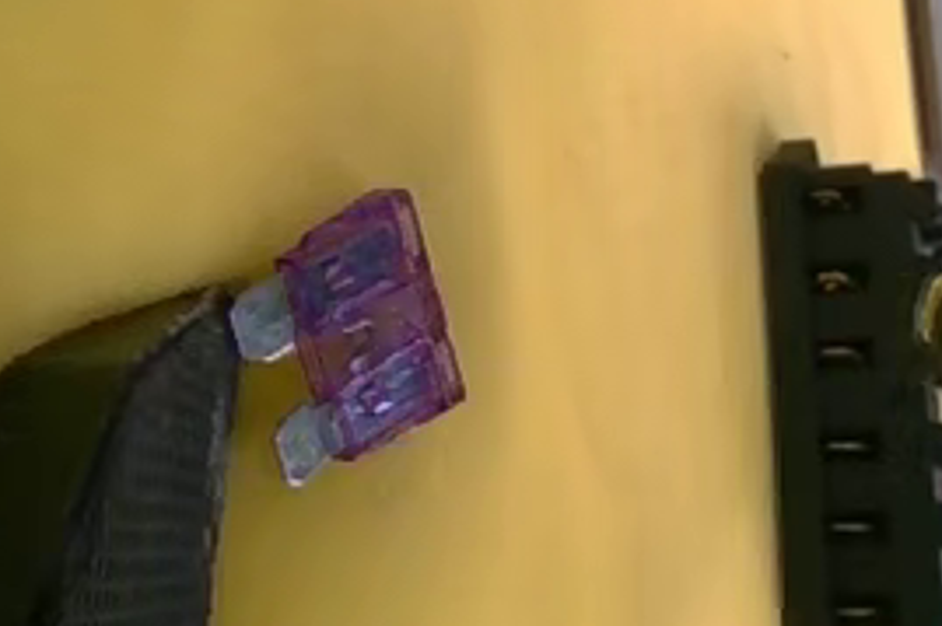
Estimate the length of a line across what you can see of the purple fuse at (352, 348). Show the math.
Physical span ≈ 1.6 cm
Edge pixels: (311, 233), (385, 437)
Span in the image = √((385 - 311)² + (437 - 233)²) = 217 px
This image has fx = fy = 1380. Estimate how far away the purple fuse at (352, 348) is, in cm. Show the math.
Distance = focal length · physical span / span in the image = 1380 · 1.6 / 217 = 10.2 cm
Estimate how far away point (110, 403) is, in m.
0.065
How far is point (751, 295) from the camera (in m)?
0.245
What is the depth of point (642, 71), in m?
0.190
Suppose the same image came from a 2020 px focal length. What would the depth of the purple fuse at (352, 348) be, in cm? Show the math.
Distance = focal length · physical span / span in the image = 2020 · 1.6 / 217 = 14.9 cm
